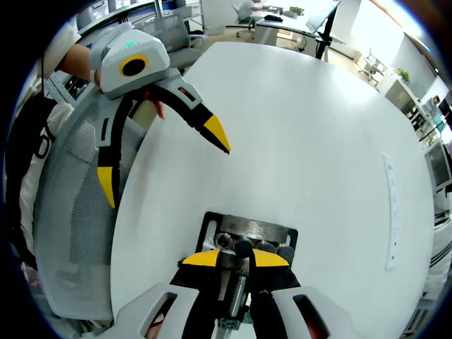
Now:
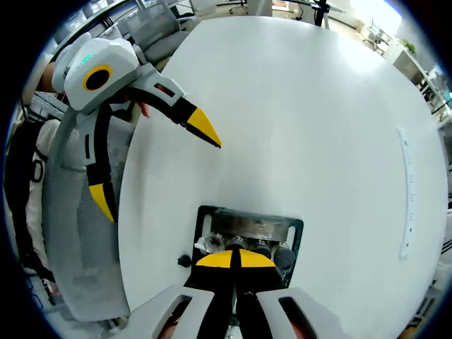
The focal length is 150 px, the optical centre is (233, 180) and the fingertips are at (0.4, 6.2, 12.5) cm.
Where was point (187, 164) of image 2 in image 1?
[195, 169]
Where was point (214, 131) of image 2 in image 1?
[225, 137]
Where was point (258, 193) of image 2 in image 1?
[259, 201]
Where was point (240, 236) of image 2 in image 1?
[246, 237]
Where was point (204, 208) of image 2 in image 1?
[210, 214]
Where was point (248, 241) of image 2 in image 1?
[253, 241]
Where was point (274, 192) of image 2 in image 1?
[272, 203]
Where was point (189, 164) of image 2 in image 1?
[197, 170]
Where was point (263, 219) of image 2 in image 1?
[265, 223]
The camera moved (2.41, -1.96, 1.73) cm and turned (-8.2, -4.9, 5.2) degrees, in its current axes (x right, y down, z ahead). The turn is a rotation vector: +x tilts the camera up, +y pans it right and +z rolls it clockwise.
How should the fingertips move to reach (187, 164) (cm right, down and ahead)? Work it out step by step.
In image 1: (195, 169)
Lens distortion: small
Without the rotation = (195, 169) rotated by (8.2, 4.9, -5.2) degrees = (206, 150)
Disparity in x = 206 - 187 = 19 px
Pixels from centre = 206 - 233 = -27 px
Depth = (focal length * move right - pixels from centre * move ahead) / disparity = (150 * 2.41 - (-27) * 1.73) / 19 = (361.5 - (-46.71)) / 19 = 408.21 / 19 = 21.5 cm
Right of the camera ≈ -6.8 cm
Down from the camera ≈ -2.4 cm
Offset = (right, down, depth) - fingertips = (-6.8, -2.4, 21.5) - (0.4, 6.2, 12.5) = (-7.2, -8.6, 9.0) cm
Between the fingers? no
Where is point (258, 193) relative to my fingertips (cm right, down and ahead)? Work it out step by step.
In image 1: (259, 201)
Lens distortion: small
Without the rotation = (259, 201) rotated by (8.2, 4.9, -5.2) degrees = (273, 177)
Disparity in y = 177 - 193 = -16 px
Pixels from centre = 177 - 180 = -3 px
Depth = (focal length * move down - pixels from centre * move ahead) / disparity = (150 * (-1.96) - (-3) * 1.73) / (-16) = (-294 - (-5.19)) / (-16) = -288.81 / (-16) = 18.1 cm
Right of the camera ≈ 3.1 cm
Down from the camera ≈ 1.7 cm
Offset = (right, down, depth) - fingertips = (3.1, 1.7, 18.1) - (0.4, 6.2, 12.5) = (2.7, -4.5, 5.6) cm
Between the fingers? no
